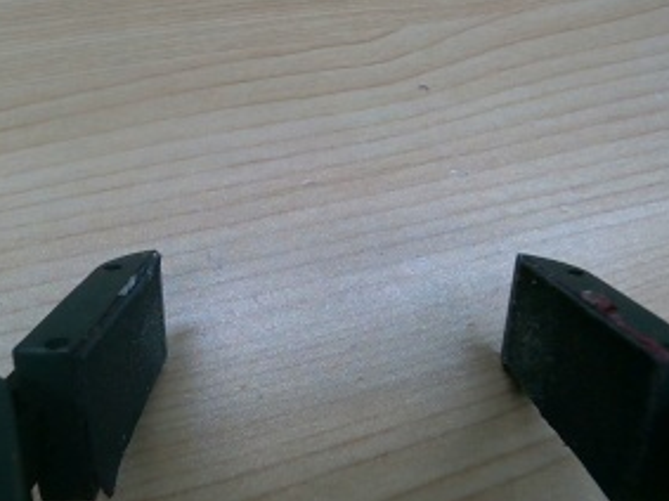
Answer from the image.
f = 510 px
Seen from the camera, pixel (60,81) lies at a depth of 17.5 cm.
Out of pixel (192,473) and pixel (447,320), the one further from the camera is pixel (447,320).
Checking pixel (218,426) against pixel (348,145), the one with less depth is pixel (218,426).
Of pixel (291,202) and pixel (507,398), the one nearer the lens is pixel (507,398).
Taking depth into account, pixel (291,202) and pixel (447,320) are 5.8 cm apart.
